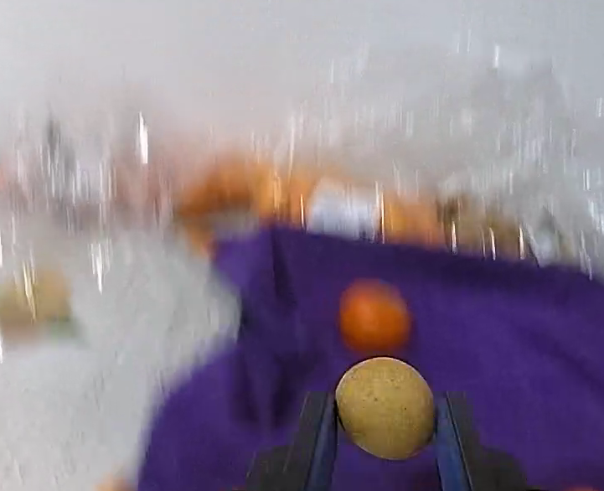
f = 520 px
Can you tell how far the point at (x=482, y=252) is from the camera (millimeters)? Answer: About 374 mm
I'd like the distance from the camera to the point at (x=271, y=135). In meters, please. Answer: About 0.467 m
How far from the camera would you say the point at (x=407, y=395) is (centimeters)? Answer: About 11.2 cm
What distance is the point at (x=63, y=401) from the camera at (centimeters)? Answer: About 23.7 cm
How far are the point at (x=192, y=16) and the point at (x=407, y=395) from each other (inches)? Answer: About 18.4 in
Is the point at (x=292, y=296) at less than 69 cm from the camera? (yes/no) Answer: Yes
